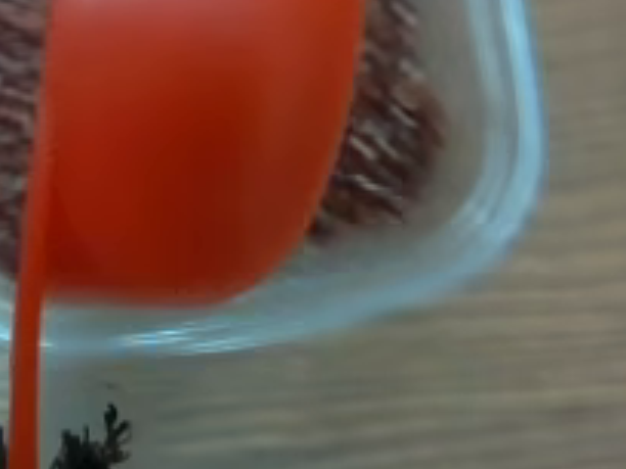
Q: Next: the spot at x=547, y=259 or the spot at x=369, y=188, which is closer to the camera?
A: spot at x=369, y=188
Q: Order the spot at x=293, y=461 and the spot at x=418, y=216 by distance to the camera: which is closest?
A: spot at x=418, y=216
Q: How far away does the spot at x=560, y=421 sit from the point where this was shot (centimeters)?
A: 34.6
